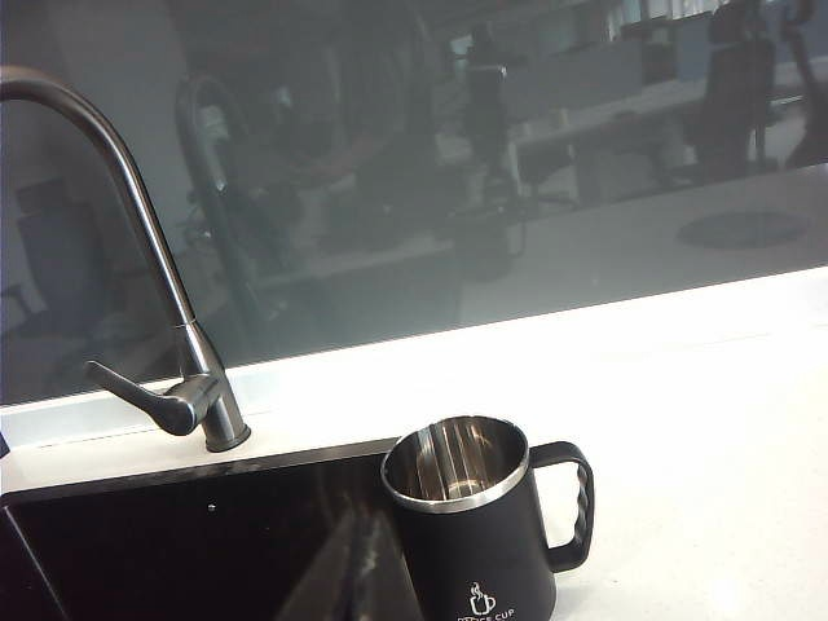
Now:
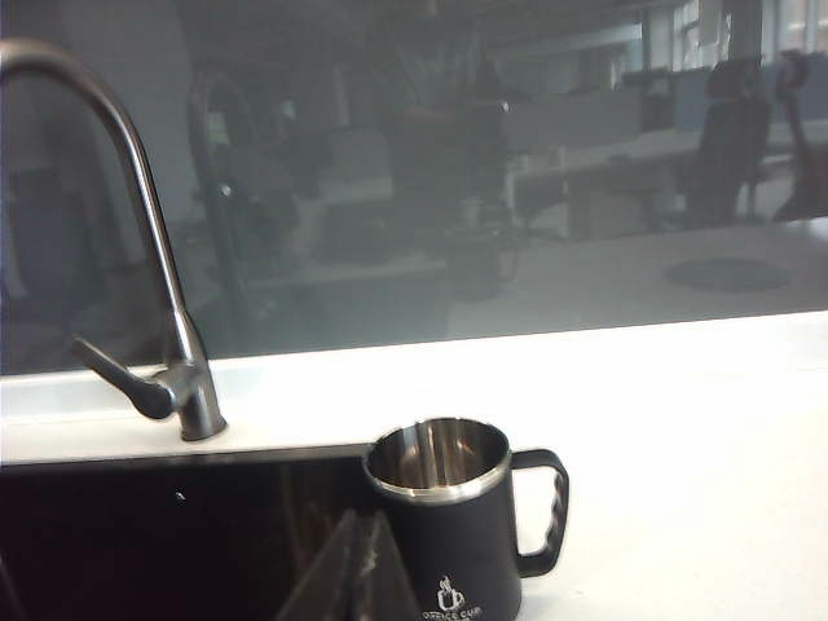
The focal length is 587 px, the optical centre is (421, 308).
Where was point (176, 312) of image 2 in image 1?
[186, 324]
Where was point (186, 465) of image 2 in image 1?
[215, 474]
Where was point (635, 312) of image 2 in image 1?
[653, 275]
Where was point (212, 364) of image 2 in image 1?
[229, 372]
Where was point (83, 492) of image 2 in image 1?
[117, 510]
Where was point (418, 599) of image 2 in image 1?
[450, 605]
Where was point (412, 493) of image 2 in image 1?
[432, 504]
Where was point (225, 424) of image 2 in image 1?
[249, 431]
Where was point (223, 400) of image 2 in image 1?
[243, 406]
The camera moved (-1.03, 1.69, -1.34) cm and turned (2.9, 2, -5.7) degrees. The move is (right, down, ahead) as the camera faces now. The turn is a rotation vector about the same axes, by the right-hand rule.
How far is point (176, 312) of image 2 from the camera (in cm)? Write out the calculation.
In image 1: (186, 324)
Lens distortion: small
Corrected for the turn = (186, 324) rotated by (-2.9, -2, 5.7) degrees = (160, 329)
Parallax in y = 329 - 312 = 17 px
Pixels from centre = 329 - 308 = 21 px
Depth = (focal length · move down - pixels from centre · move ahead) / parallax = (587 · 1.69 - 21 · (-1.34)) / 17 = (992.03 - (-28.14)) / 17 = 1020.17 / 17 = 60.0 cm
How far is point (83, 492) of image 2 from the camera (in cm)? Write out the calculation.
In image 1: (117, 510)
Lens distortion: small
Corrected for the turn = (117, 510) rotated by (-2.9, -2, 5.7) degrees = (64, 514)
Parallax in y = 514 - 492 = 22 px
Pixels from centre = 514 - 308 = 206 px
Depth = (focal length · move down - pixels from centre · move ahead) / parallax = (587 · 1.69 - 206 · (-1.34)) / 22 = (992.03 - (-276.04)) / 22 = 1268.07 / 22 = 57.6 cm
